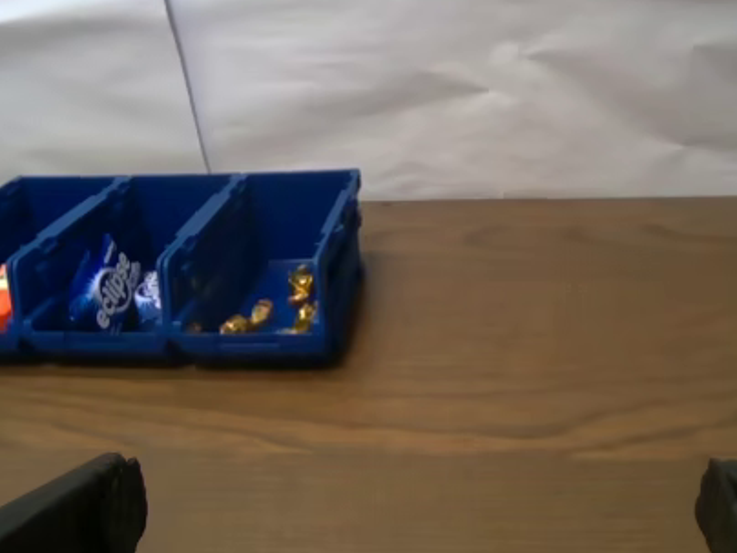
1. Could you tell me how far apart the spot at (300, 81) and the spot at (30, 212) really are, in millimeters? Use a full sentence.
The spot at (300, 81) and the spot at (30, 212) sit about 255 mm from each other.
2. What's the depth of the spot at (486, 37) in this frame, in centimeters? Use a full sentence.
The distance from the camera to the spot at (486, 37) is 53.0 cm.
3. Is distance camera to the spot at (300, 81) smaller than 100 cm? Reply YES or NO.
YES
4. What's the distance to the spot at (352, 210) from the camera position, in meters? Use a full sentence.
Looking through the camera, the spot at (352, 210) is about 0.437 m away.
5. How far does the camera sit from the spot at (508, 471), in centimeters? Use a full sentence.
Seen from the camera, the spot at (508, 471) lies at a depth of 30.5 cm.
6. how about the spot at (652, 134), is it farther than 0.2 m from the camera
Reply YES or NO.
YES
